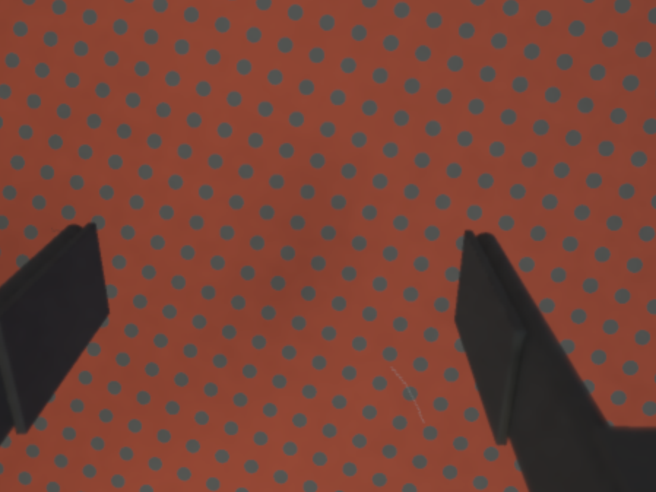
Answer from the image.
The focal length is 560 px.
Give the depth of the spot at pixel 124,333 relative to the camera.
17.2cm
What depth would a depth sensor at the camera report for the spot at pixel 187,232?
16.6cm
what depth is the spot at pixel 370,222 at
16.2cm
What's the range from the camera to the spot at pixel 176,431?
17.6cm
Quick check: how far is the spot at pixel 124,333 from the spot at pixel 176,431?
3.4cm
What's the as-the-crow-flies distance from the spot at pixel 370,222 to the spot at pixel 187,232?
5.4cm
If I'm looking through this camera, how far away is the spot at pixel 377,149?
15.8cm
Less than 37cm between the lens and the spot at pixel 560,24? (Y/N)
Y
